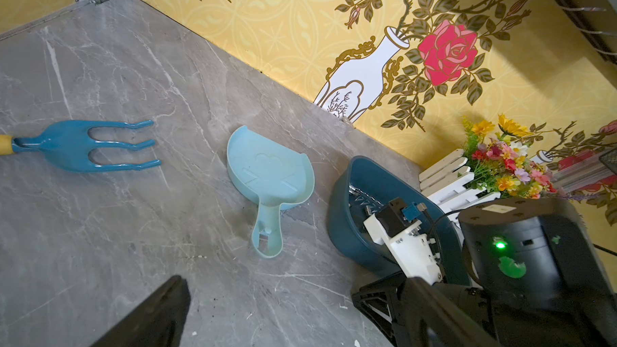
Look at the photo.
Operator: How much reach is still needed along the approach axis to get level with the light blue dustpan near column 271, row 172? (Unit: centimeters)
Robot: Approximately 25.7 centimeters.
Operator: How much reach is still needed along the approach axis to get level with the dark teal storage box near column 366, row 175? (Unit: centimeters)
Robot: Approximately 30.6 centimeters.
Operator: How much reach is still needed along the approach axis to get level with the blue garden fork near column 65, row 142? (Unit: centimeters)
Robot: Approximately 15.6 centimeters.
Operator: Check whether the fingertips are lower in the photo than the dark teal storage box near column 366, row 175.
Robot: Yes.
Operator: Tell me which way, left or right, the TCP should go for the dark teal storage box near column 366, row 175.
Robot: Right.
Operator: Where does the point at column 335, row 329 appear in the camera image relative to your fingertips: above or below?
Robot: Below.
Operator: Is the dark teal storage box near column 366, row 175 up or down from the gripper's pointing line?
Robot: Down.
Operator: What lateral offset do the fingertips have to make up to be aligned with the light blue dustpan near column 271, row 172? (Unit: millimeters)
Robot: 34 millimeters to the left.
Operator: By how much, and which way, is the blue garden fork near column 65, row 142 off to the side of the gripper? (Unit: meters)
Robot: 0.236 meters to the left.
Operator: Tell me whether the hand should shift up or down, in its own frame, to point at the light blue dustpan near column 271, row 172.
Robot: Down.
